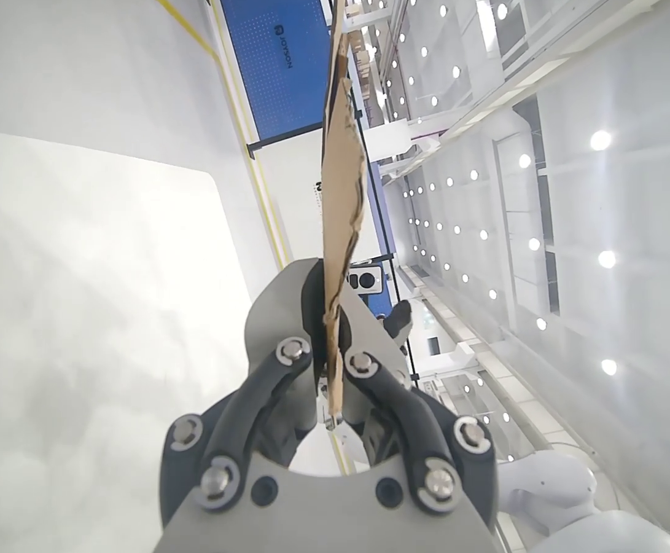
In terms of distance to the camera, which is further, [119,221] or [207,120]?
[207,120]

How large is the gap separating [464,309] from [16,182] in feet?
23.814

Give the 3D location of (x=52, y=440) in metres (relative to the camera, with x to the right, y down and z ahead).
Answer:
(-0.234, 0.135, 0.218)

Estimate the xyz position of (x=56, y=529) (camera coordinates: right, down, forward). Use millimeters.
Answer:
(-222, 202, 198)

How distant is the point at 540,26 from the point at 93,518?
5234 millimetres

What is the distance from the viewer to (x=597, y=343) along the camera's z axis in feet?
12.681

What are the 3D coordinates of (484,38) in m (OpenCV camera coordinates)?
(2.155, -3.421, 4.125)

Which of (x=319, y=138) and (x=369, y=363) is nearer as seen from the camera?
(x=369, y=363)

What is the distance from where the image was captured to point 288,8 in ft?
8.819

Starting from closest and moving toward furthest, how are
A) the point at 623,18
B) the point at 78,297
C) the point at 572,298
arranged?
the point at 78,297, the point at 623,18, the point at 572,298

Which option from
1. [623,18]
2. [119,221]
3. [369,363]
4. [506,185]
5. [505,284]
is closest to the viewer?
[369,363]

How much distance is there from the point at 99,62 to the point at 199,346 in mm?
1486

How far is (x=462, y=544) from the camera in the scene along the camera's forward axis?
5.0 cm

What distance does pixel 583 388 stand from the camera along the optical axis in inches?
164.68

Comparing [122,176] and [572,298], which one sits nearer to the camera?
[122,176]

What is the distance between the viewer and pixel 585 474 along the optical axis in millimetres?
462

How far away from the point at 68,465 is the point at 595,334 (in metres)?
5.278

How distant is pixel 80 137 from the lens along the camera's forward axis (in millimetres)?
1022

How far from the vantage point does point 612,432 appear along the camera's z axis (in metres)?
3.747

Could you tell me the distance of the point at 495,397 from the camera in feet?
18.374

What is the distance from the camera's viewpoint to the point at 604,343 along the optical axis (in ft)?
12.317

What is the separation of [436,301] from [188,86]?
6239 millimetres

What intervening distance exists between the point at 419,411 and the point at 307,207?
3.127 metres
